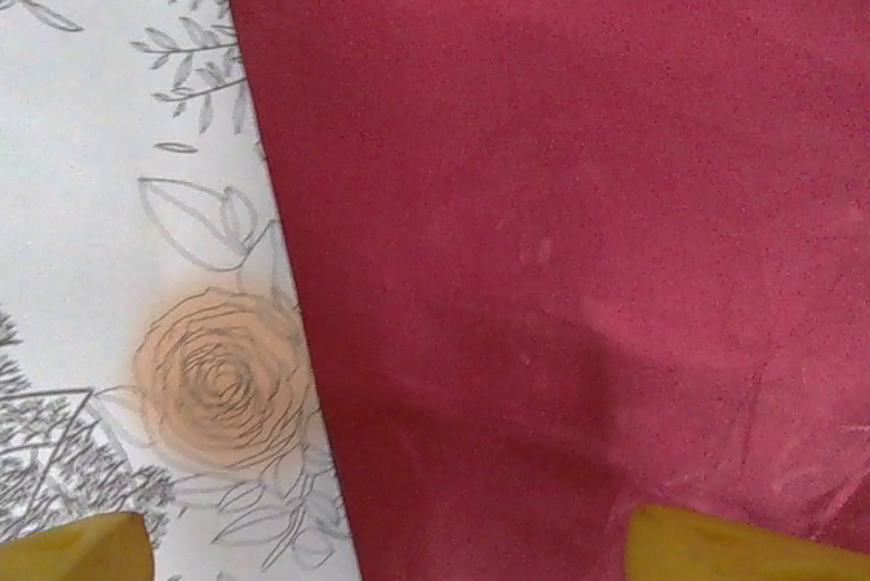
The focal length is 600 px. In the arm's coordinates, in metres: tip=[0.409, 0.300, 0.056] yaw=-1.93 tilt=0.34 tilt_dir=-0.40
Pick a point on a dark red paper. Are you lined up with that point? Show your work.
Dark red paper: pixel (578, 248)
Going straight down, the gripper lands at: (384, 456)
Offset right in the picture: about 0.042 m
Offset up in the picture: about 0.045 m
Picture right, in the arm's axes = (cos(yaw), sin(yaw)) = (cos(-1.93), sin(-1.93)) = (-0.352, -0.936)
Picture up, in the arm's axes = (-sin(yaw), cos(yaw)) = (0.936, -0.352)
Move = offset right * picture right + offset up * picture up = 0.042 * (-0.352, -0.936) + 0.045 * (0.936, -0.352) = (0.027, -0.055) m
Goal = tip + move = (0.409, 0.300) + (0.027, -0.055) = (0.436, 0.245) m
Length of the move = sqrt(0.027^2 + (-0.055)^2) = 0.061 m
Lined up (within 0.02 m)? 0.061 >= 0.02, so no
